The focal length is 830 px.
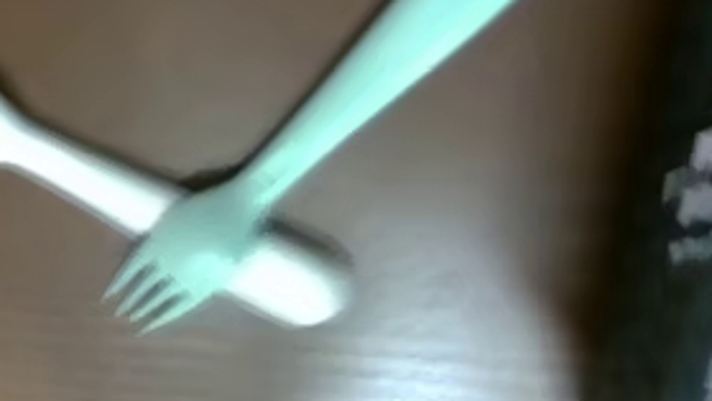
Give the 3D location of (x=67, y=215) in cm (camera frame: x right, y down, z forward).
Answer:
(-8.6, 0.5, 23.7)

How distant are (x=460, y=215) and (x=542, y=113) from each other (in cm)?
3.5

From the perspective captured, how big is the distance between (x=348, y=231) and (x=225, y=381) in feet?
0.210

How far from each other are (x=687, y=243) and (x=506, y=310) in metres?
0.055

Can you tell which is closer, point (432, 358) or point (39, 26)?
point (39, 26)

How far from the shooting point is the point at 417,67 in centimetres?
22.3

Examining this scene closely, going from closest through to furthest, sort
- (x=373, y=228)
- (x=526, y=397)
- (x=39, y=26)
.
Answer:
(x=39, y=26)
(x=373, y=228)
(x=526, y=397)

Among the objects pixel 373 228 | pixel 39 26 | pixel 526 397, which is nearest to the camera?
pixel 39 26

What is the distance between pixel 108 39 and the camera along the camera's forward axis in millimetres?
219

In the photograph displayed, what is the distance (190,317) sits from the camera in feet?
0.820

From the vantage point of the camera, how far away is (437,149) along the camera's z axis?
233mm

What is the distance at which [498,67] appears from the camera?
8.88 inches

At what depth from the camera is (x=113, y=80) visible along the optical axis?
0.730ft

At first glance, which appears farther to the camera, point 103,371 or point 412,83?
point 103,371

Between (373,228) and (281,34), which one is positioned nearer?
(281,34)

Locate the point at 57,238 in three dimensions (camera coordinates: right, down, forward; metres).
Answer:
(-0.090, 0.012, 0.239)

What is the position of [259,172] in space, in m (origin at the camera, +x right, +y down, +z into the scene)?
(-0.028, -0.008, 0.232)

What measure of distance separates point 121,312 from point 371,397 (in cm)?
8.2

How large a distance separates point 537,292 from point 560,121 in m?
0.051

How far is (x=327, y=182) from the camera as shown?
0.236 meters

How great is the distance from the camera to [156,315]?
0.818 feet

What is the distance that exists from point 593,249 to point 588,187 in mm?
18

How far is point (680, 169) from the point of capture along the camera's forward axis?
223 mm
